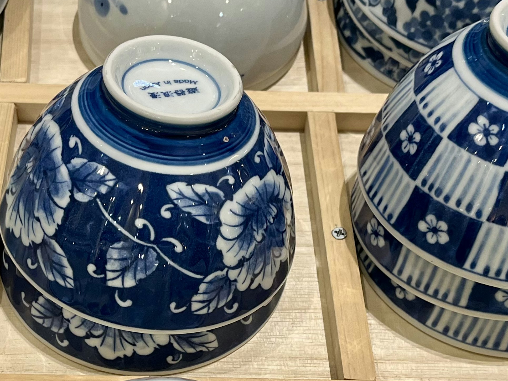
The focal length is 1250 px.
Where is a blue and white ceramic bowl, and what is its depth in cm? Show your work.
Position in the image: (154, 200)
Endpoints: (145, 40), (148, 369)
Span in the image = √((148 - 145)² + (369 - 40)²) = 329 px
Real span ≈ 12.1 cm
Depth = focal length · real span / span in the image = 1250 · 12.1 / 329 = 46.0 cm
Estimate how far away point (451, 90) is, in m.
0.478
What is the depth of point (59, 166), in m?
0.458
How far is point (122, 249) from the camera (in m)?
0.452
